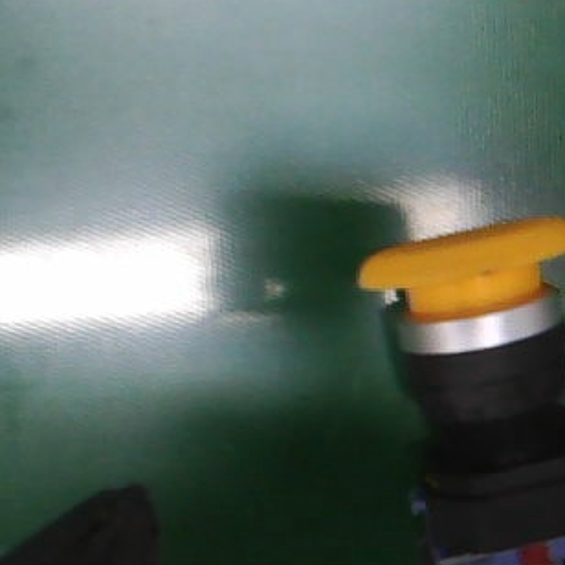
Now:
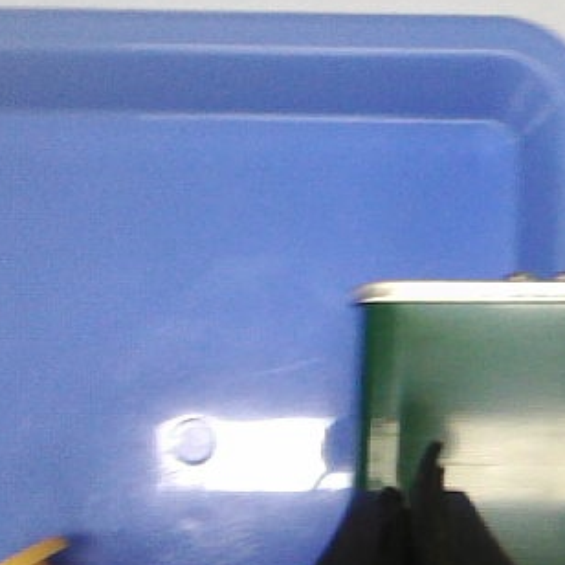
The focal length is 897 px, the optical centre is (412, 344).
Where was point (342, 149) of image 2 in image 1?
out of view
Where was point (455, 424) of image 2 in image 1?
out of view
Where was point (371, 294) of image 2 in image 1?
out of view
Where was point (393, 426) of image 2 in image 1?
out of view
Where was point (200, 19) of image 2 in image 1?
out of view
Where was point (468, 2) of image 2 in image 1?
out of view
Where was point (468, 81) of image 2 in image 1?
out of view
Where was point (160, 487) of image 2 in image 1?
out of view
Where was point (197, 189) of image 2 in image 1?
out of view
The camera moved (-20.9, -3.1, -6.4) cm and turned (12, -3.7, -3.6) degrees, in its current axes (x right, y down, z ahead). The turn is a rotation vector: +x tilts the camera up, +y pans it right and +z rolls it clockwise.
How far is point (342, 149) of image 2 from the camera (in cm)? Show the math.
Match in image 1: out of view, so can't triangulate
Estimated depth: about 31.3 cm
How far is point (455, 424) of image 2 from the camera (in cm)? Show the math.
Match in image 1: out of view, so can't triangulate
Estimated depth: about 24.0 cm
